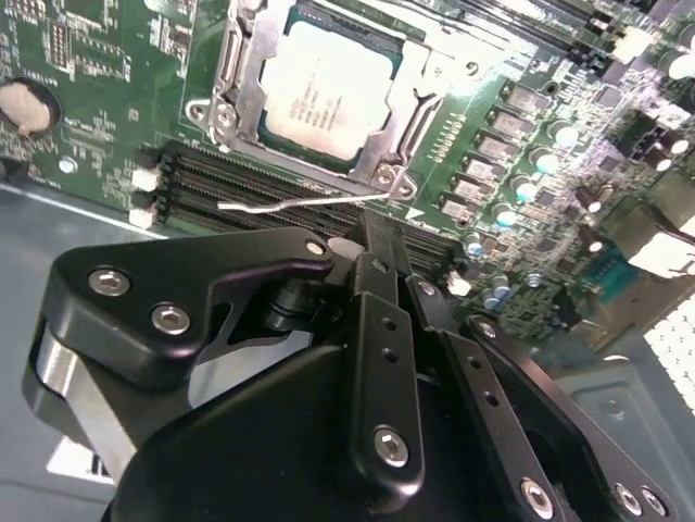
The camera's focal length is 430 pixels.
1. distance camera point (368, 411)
2.6 in
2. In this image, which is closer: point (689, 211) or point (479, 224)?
point (689, 211)
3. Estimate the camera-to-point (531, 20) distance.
5.8 in
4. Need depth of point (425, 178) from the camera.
7.5 in
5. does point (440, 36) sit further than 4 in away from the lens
yes
